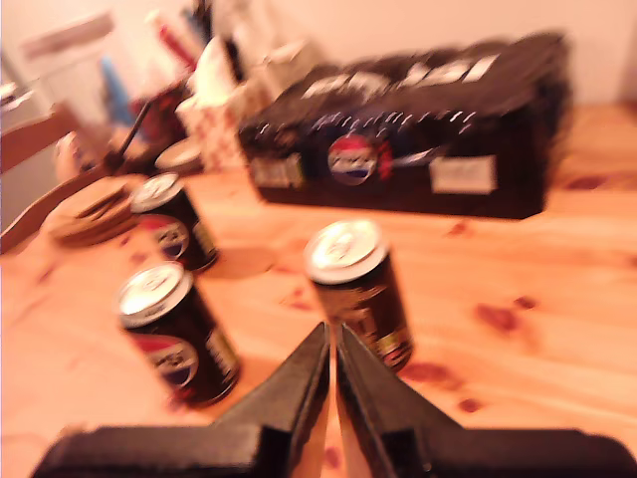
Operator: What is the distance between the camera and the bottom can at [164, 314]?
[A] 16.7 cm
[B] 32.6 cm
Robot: [B]
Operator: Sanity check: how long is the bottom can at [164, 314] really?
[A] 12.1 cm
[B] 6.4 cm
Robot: [A]
